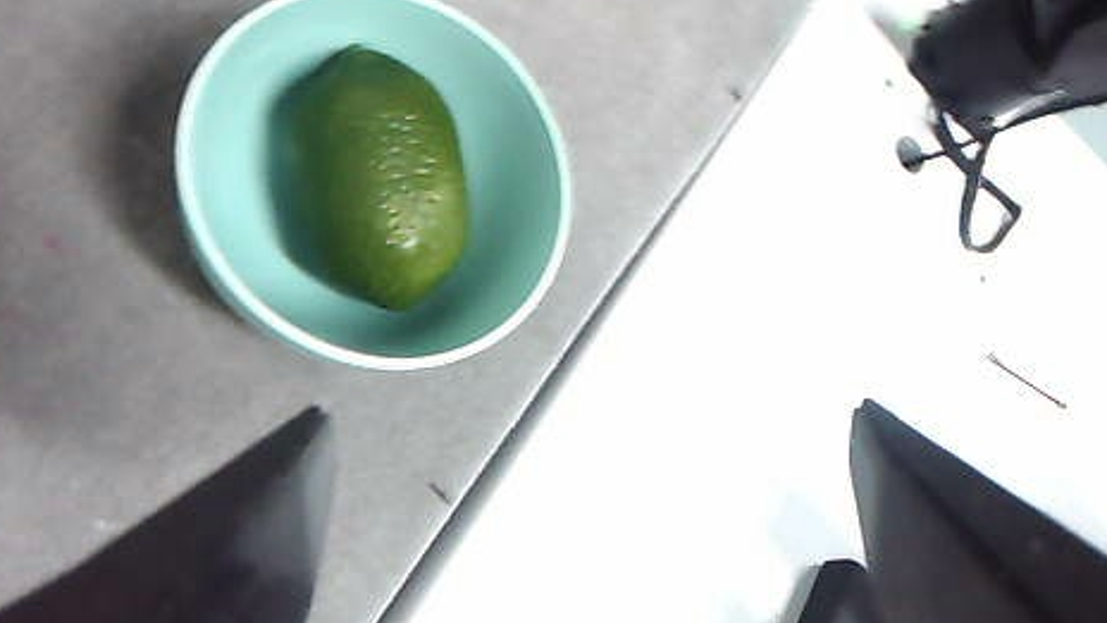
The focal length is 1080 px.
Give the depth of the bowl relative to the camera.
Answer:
316 mm
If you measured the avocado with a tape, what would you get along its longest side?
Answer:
82 mm
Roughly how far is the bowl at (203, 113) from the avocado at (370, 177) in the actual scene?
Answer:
51 mm
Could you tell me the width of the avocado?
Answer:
48 mm
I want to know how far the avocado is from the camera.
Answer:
326 mm
